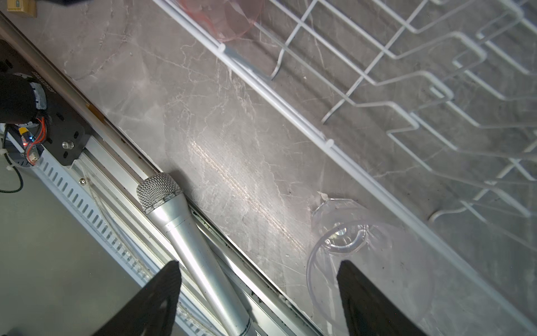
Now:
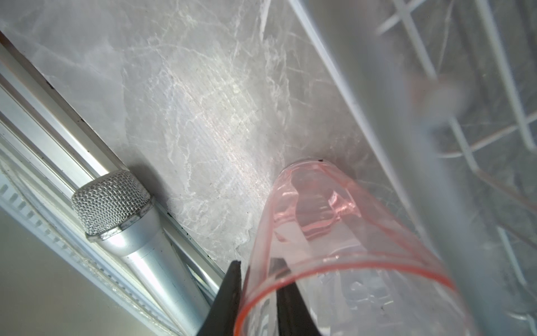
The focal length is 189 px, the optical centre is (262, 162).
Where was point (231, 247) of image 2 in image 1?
[238, 219]
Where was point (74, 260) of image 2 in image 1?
[129, 265]
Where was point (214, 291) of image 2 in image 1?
[233, 270]
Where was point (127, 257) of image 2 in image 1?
[166, 226]
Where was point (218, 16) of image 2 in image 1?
[208, 76]
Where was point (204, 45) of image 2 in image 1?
[203, 91]
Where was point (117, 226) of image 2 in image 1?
[162, 199]
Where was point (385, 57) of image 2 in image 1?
[293, 69]
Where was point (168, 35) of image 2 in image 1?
[185, 91]
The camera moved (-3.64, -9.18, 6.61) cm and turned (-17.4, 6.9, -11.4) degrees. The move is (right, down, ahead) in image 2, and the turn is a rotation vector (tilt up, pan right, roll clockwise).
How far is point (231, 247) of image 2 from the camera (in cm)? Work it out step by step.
Match in image 1: (238, 219)
Lens distortion: small, but non-square pixels can throw off triangulation
Depth ≈ 18.0 cm
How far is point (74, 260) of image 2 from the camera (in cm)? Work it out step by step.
Match in image 1: (129, 265)
Lens distortion: small, but non-square pixels can throw off triangulation
Depth ≈ 21.3 cm
